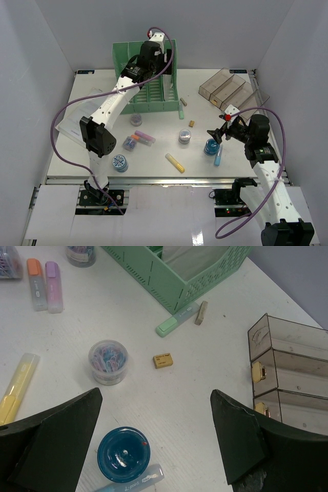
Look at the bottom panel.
How long is the yellow eraser at column 162, row 360 in actual size? A rough figure will do.
35 mm.
Teleop here, how wide is the yellow eraser at column 162, row 360 so I can set the jaws? A rough figure will do.
My estimate is 24 mm.
distance from camera to the yellow eraser at column 162, row 360? A rough figure will do.
Somewhere near 367 mm.
Estimate the camera's range to the dark blue tub at column 124, row 453. A rough figure will do.
The depth is 244 mm.
